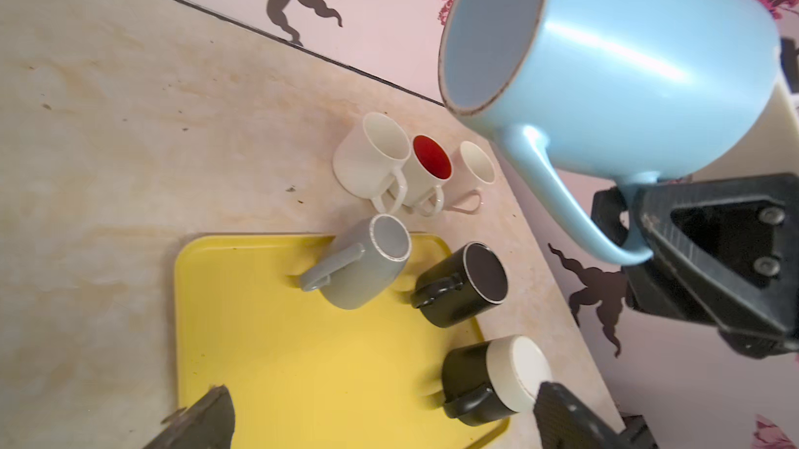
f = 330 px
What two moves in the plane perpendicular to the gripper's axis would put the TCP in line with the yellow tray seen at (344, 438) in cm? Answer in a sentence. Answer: I'd say 3.6 cm to the left and 23.0 cm down.
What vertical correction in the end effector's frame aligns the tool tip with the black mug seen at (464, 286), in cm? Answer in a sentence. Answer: The up/down move of the end effector in its own frame that lines it up with the black mug seen at (464, 286) is 15.3 cm down.
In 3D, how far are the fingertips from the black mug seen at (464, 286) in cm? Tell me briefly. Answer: Around 31.3 cm to the black mug seen at (464, 286).
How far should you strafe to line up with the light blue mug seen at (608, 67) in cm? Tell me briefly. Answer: Something like 7.2 cm to the right.
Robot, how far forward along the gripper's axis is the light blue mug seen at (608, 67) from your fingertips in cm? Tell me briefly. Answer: About 5.1 cm, forward only.
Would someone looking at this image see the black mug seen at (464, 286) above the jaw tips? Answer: Yes.
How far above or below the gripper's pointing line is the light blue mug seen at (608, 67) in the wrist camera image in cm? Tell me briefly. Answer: Approximately 8.2 cm up.
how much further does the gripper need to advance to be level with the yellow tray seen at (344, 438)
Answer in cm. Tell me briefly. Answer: 13.2 cm or so.
